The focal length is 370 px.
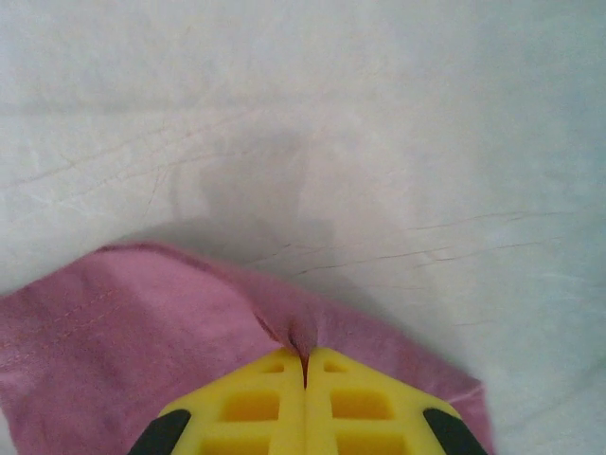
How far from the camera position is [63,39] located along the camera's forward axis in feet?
0.381

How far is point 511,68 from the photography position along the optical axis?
131 millimetres

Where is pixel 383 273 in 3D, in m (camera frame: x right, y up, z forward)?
(0.032, -0.017, 0.140)

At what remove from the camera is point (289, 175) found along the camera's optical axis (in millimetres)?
131

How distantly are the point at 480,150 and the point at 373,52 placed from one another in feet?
0.172

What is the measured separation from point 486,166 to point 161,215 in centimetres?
11.9

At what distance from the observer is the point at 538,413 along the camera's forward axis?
6.25 inches

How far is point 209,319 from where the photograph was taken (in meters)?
0.132

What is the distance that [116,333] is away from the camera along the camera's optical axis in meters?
0.131

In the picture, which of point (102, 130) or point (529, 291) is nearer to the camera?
point (102, 130)

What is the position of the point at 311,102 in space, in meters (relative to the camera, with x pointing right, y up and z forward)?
(0.005, 0.043, 0.127)

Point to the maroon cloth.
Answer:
(301, 334)

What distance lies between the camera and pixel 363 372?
7.7cm

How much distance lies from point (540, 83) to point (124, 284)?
165mm

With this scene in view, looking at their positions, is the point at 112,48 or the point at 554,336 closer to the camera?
the point at 112,48

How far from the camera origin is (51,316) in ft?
0.421

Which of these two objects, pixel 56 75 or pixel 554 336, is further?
pixel 554 336

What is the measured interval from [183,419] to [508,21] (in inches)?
6.08
